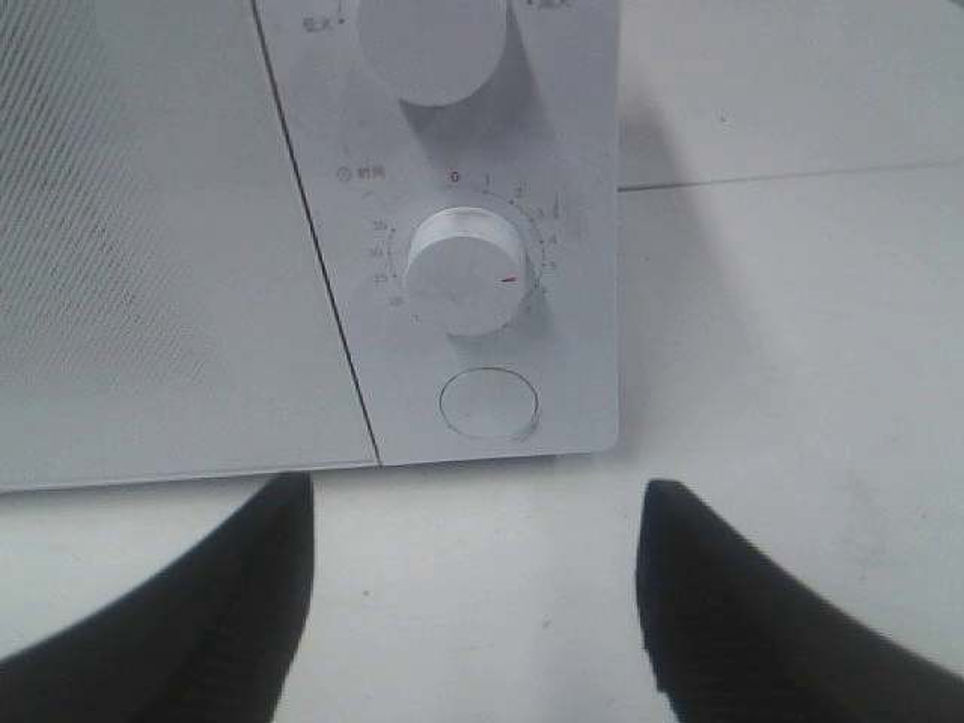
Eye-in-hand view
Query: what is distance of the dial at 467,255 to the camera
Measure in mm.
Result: 218 mm
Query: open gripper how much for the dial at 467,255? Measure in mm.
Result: 35 mm
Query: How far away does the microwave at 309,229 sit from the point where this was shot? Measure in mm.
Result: 234 mm
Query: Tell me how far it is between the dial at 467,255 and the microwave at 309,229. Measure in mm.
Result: 52 mm
